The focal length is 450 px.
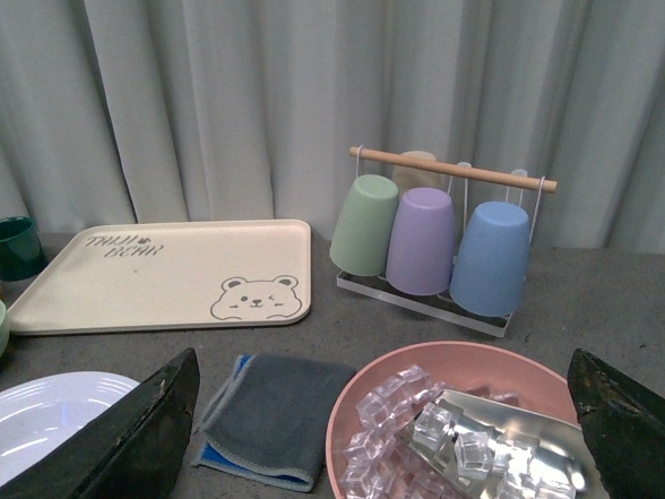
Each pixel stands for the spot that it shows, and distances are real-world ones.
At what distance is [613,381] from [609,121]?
0.69 meters

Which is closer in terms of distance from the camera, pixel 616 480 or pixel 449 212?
pixel 616 480

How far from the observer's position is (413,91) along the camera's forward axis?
0.65 m

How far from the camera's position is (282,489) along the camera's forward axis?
1.213 ft

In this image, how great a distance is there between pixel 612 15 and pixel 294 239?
54.4cm

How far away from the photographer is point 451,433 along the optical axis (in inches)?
12.36

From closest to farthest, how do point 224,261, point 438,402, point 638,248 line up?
1. point 438,402
2. point 224,261
3. point 638,248

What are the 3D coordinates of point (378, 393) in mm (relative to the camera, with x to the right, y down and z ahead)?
(36, 114, 356)

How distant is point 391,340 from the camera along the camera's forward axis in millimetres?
534

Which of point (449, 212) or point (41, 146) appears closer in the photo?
point (449, 212)

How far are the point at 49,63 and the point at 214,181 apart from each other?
0.27 m

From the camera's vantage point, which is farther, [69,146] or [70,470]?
[69,146]

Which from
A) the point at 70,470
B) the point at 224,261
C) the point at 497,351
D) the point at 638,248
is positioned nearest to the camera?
the point at 70,470

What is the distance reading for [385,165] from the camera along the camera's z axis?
626mm

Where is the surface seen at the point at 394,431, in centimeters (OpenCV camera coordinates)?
(4.7, 13.8, 33.7)

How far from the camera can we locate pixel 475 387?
0.38 m

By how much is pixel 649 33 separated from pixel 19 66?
32.96 inches

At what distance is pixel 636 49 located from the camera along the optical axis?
589mm

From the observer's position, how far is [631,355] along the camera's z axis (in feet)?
1.66

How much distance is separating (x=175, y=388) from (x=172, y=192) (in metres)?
0.70

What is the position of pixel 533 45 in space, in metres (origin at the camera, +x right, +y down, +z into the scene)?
(0.269, -0.273, 0.601)

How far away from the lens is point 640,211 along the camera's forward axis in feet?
2.33

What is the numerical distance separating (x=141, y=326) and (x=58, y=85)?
36.9cm
